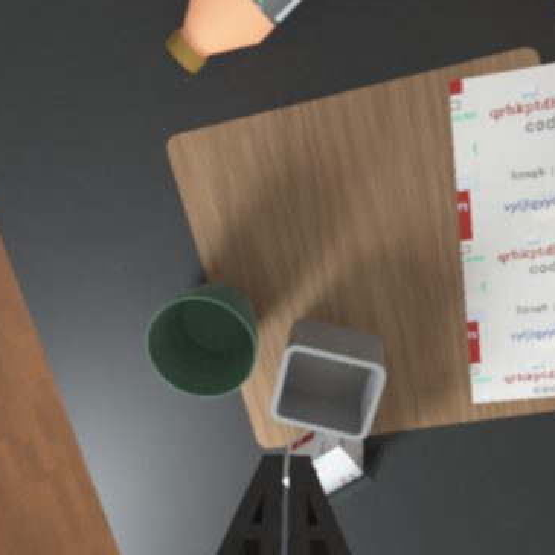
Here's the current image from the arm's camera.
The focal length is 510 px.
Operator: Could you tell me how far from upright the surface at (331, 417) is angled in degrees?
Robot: roughly 0°
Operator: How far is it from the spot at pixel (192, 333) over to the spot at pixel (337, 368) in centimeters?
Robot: roughly 14.4 cm
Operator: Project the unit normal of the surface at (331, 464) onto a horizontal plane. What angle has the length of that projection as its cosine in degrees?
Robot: roughly 90°
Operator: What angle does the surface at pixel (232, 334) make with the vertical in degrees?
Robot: roughly 90°
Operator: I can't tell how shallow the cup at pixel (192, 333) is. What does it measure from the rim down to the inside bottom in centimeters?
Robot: roughly 6.0 cm
